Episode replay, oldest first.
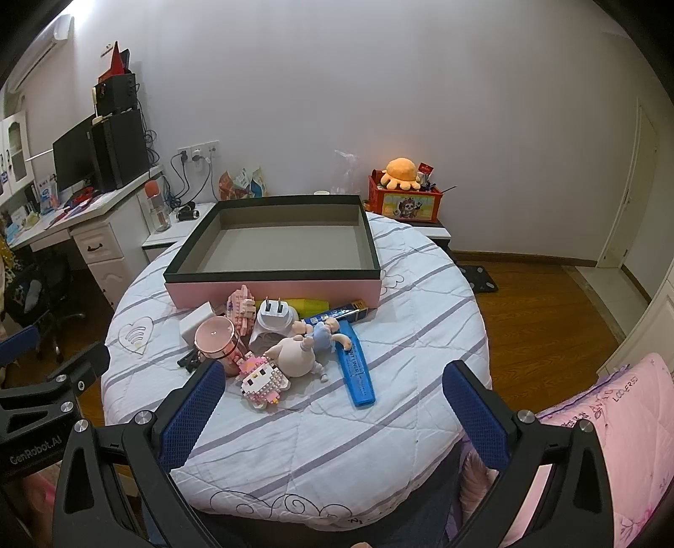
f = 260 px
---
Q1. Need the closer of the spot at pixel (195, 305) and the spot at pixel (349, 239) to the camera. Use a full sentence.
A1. In the comparison between the spot at pixel (195, 305) and the spot at pixel (349, 239), the closer to the camera is the spot at pixel (195, 305).

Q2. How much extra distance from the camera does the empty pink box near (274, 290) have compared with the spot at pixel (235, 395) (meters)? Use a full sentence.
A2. Compared with the spot at pixel (235, 395), the empty pink box near (274, 290) is farther from the lens by 0.073 m.

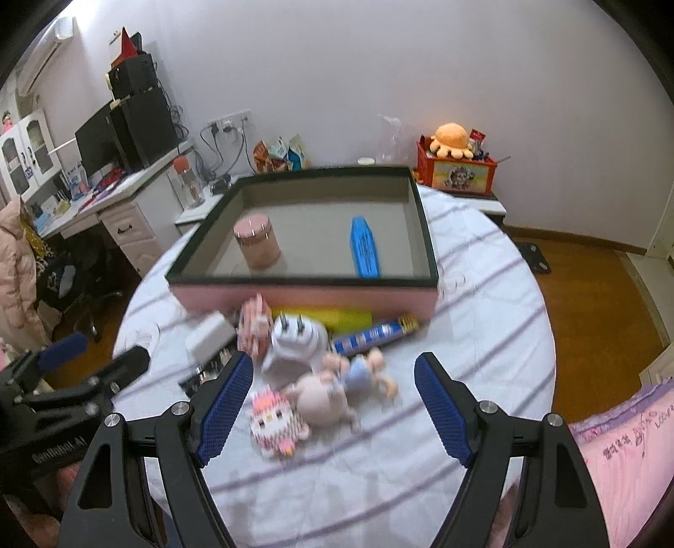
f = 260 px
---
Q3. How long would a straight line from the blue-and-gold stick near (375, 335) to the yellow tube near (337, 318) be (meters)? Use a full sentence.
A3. The vector from the blue-and-gold stick near (375, 335) to the yellow tube near (337, 318) has a length of 0.038 m.

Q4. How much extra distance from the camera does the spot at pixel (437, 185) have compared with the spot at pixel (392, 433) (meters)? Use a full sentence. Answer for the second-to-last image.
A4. The distance from the camera to the spot at pixel (437, 185) exceeds that to the spot at pixel (392, 433) by 1.082 m.

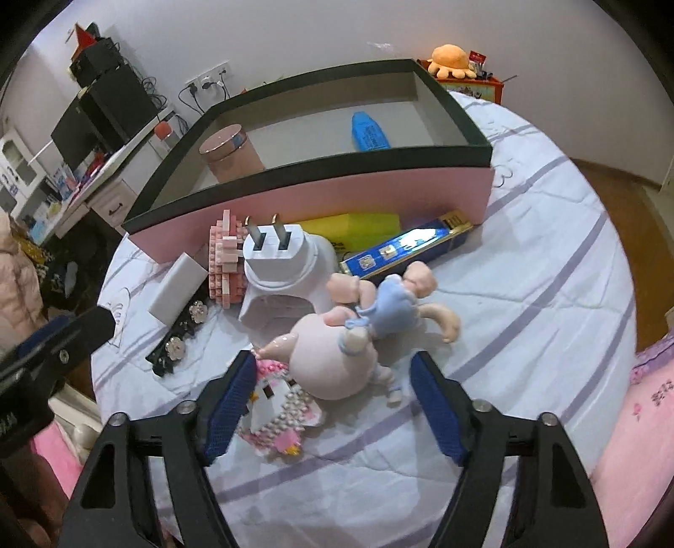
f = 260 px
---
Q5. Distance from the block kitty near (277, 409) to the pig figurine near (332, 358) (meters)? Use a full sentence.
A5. The vector from the pig figurine near (332, 358) to the block kitty near (277, 409) has a length of 0.036 m.

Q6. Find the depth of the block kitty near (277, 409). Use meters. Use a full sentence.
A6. The picture puts the block kitty near (277, 409) at a depth of 0.103 m.

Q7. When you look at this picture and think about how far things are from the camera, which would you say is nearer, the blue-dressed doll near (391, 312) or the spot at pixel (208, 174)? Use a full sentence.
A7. Of the blue-dressed doll near (391, 312) and the spot at pixel (208, 174), the one in front from the camera's view is the blue-dressed doll near (391, 312).

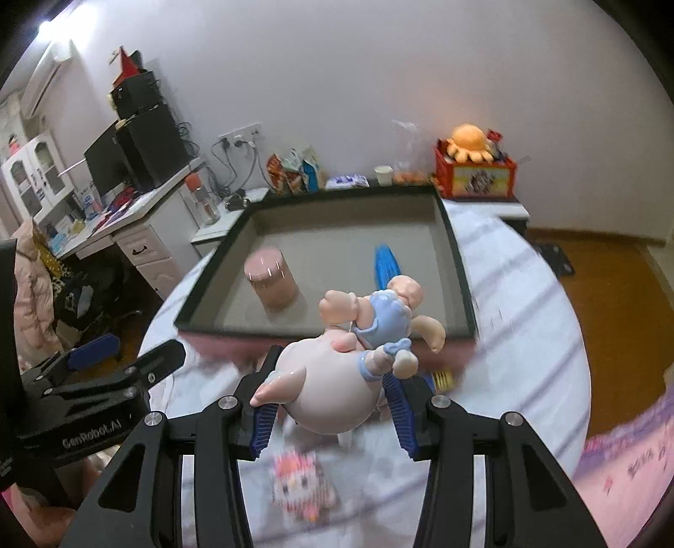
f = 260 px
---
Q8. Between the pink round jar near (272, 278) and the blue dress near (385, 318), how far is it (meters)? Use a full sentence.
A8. The direct distance between the blue dress near (385, 318) and the pink round jar near (272, 278) works out to 0.180 m.

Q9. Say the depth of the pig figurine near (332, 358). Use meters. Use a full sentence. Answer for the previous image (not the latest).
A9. Along the camera's viewing axis, the pig figurine near (332, 358) is 0.094 m out.

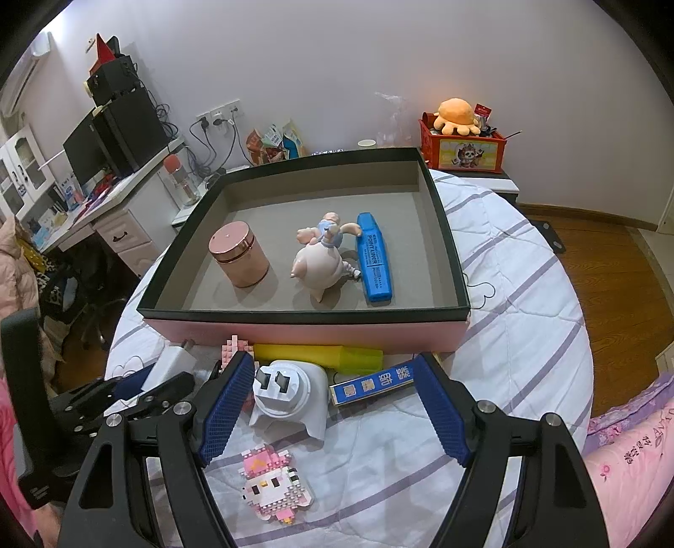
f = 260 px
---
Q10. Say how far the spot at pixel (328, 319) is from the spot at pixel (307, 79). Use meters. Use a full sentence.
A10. Measured point to point, the spot at pixel (328, 319) and the spot at pixel (307, 79) are 1.110 m apart.

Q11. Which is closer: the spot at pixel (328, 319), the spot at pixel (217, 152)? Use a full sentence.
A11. Comparing the spot at pixel (328, 319) and the spot at pixel (217, 152), the smaller distance from the camera belongs to the spot at pixel (328, 319).

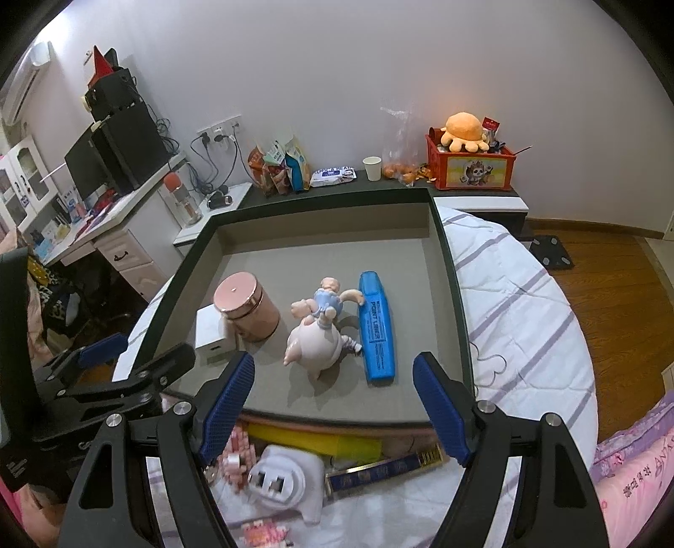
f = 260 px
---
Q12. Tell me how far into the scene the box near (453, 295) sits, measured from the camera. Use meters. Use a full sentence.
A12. The box near (453, 295) sits 0.182 m from the camera.

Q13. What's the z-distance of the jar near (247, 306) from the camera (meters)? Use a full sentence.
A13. The camera is separated from the jar near (247, 306) by 0.211 m.

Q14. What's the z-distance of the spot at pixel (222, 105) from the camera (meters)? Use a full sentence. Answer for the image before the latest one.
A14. The distance between the lens and the spot at pixel (222, 105) is 0.903 m.

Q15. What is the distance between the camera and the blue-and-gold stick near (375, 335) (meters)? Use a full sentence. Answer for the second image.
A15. As far as I can tell, the blue-and-gold stick near (375, 335) is 0.220 m from the camera.

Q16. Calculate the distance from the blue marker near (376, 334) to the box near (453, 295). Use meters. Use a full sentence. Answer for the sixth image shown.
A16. Taking depth into account, the blue marker near (376, 334) and the box near (453, 295) are 0.070 m apart.

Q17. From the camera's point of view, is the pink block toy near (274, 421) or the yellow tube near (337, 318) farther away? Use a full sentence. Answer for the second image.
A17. Of the yellow tube near (337, 318) and the pink block toy near (274, 421), the one sitting further away is the yellow tube.

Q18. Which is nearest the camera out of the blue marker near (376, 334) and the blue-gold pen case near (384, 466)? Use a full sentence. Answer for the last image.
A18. Between the blue marker near (376, 334) and the blue-gold pen case near (384, 466), the lens is nearest to the blue-gold pen case.

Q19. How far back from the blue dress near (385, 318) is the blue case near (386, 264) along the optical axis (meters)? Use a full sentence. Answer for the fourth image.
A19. Taking the blue dress near (385, 318) as the reference, the blue case near (386, 264) is farther away by 0.178 m.

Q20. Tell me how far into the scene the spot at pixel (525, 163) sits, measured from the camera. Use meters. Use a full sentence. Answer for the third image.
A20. From the lens, the spot at pixel (525, 163) is about 0.163 m away.

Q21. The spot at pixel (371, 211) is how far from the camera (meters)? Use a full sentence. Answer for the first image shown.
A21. The picture puts the spot at pixel (371, 211) at a depth of 1.257 m.

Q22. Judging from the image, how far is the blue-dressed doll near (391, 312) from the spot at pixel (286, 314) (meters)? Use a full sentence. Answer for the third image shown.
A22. The distance of the blue-dressed doll near (391, 312) from the spot at pixel (286, 314) is about 0.066 m.

